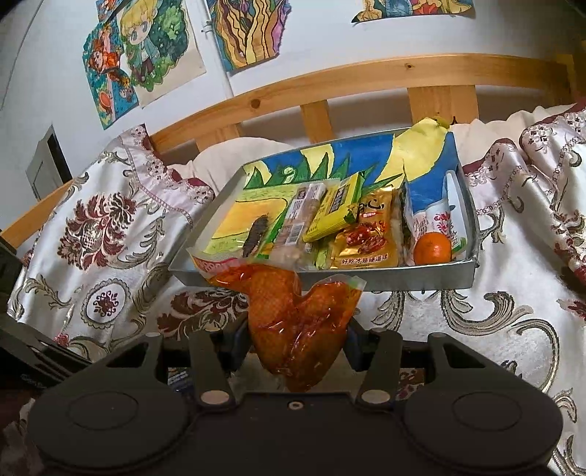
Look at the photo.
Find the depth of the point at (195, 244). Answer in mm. Roughly 383 mm.
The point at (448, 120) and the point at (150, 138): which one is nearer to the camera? The point at (448, 120).
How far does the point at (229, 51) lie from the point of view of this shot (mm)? Roughly 459 mm.
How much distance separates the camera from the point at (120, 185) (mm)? Roughly 456 mm.
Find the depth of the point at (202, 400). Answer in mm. Roughly 54 mm.
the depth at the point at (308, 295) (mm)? Roughly 121 mm.
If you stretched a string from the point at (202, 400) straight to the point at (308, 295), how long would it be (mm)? Roughly 74 mm.
